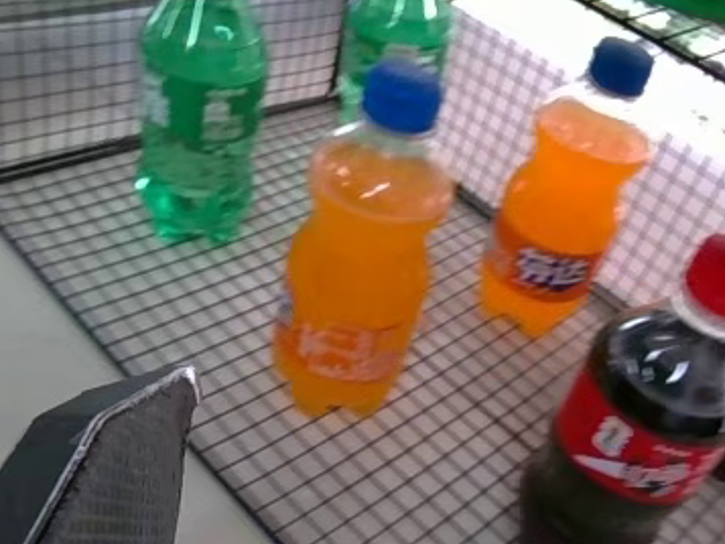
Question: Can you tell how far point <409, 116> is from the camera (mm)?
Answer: about 291 mm

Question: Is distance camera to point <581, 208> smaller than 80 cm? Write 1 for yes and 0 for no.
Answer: 1

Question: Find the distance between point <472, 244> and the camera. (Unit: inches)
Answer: about 19.2 in

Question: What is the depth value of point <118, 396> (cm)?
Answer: about 8.7 cm

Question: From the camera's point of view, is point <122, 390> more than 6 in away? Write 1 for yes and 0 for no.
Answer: 0

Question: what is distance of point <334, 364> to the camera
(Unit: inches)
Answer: about 13.2 in

